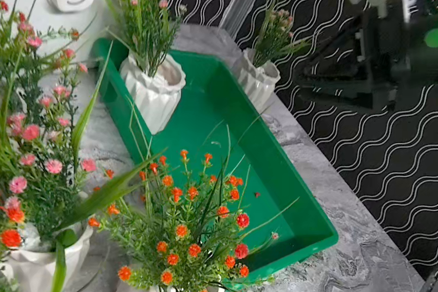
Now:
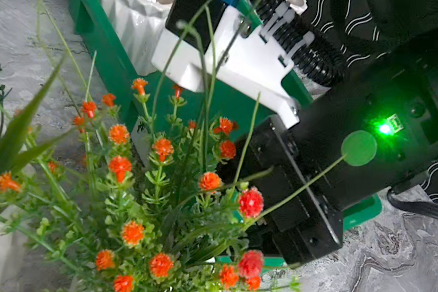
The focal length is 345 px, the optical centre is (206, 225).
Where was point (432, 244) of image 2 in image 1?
[385, 268]
